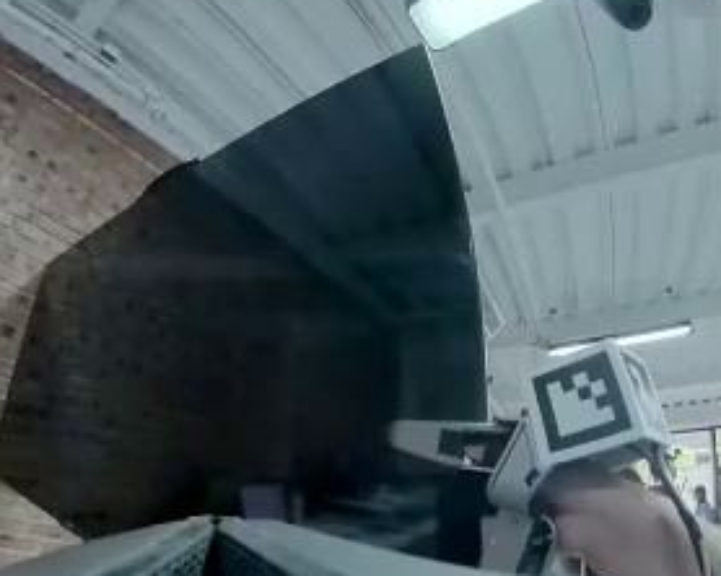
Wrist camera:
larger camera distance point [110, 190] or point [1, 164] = point [110, 190]
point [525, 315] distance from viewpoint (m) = 3.63
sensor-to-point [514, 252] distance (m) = 2.87
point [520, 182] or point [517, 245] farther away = point [517, 245]
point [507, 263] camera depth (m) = 2.99
